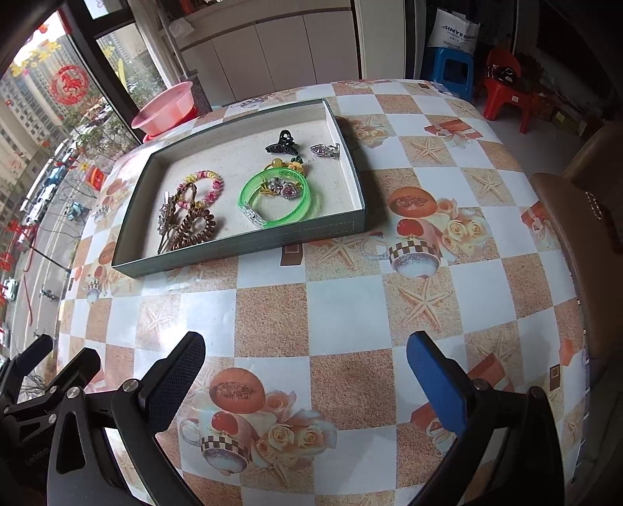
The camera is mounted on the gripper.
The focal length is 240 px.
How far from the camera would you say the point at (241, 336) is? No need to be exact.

20 centimeters from the camera.

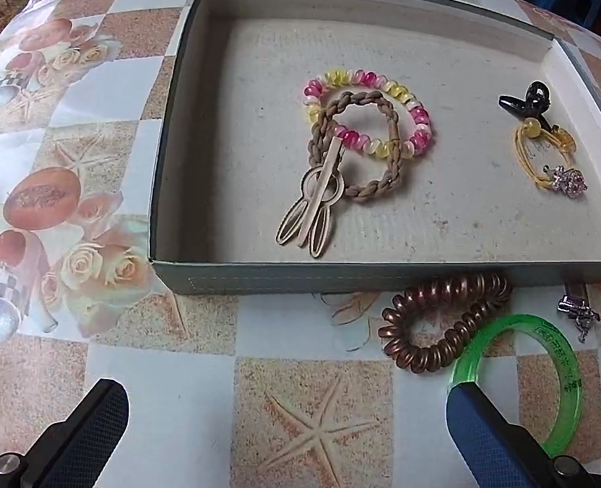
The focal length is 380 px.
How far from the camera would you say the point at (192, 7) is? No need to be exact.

20 centimeters from the camera.

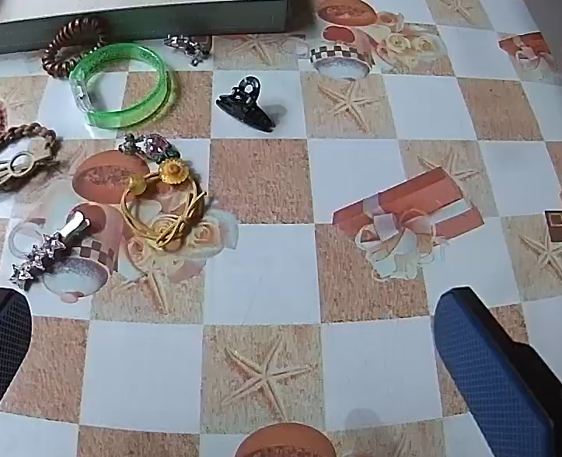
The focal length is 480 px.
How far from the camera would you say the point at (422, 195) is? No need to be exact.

31 centimeters from the camera.

